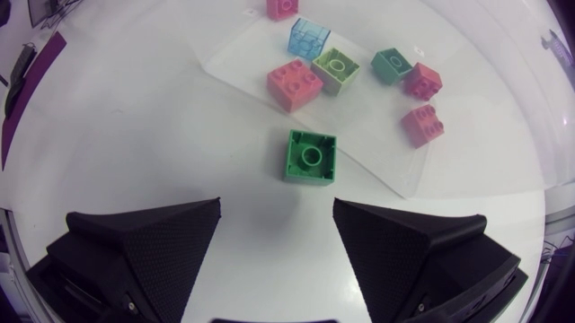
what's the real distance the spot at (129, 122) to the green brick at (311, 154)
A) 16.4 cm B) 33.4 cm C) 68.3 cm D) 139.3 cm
A
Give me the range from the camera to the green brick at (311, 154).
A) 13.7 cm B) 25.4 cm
A
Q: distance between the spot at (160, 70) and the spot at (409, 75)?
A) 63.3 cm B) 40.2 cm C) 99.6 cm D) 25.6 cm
D
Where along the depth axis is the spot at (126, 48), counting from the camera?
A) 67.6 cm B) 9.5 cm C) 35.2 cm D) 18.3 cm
D
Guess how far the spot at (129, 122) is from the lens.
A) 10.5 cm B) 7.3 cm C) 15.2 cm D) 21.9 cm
C
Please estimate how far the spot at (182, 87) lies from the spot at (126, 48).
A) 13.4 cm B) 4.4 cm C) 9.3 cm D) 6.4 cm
A
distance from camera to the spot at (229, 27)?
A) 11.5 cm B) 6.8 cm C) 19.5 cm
C
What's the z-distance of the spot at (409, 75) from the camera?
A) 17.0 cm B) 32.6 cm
A
